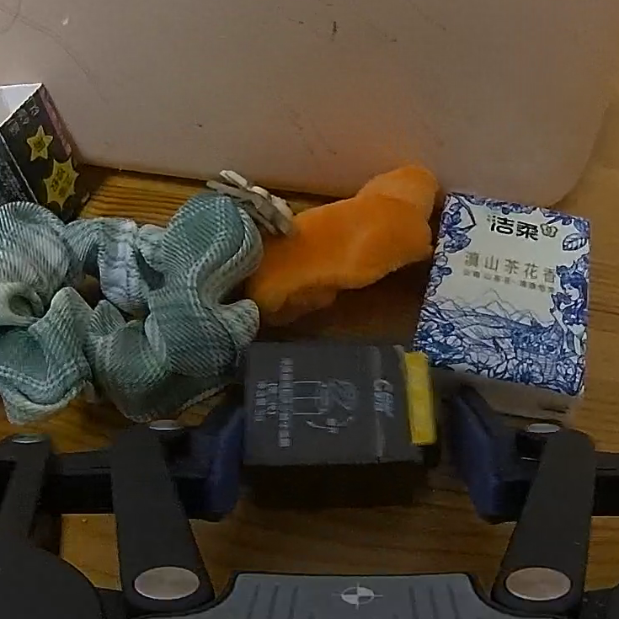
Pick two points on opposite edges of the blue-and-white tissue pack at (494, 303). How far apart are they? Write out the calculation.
Physical size ≈ 4.5 cm
Endpoints: (426, 292), (587, 320)
Apparent size = sqrt((587 - 426)^2 + (320 - 292)^2) = 163 px
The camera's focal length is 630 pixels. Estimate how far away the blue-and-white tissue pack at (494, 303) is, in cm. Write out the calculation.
Distance = focal length * physical size / apparent size = 630 * 4.5 / 163 = 17.4 cm
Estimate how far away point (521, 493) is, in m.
0.091
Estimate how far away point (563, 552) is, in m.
0.063
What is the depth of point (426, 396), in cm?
12.5
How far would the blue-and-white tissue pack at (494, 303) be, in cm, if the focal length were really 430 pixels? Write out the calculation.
Distance = focal length * physical size / apparent size = 430 * 4.5 / 163 = 11.9 cm
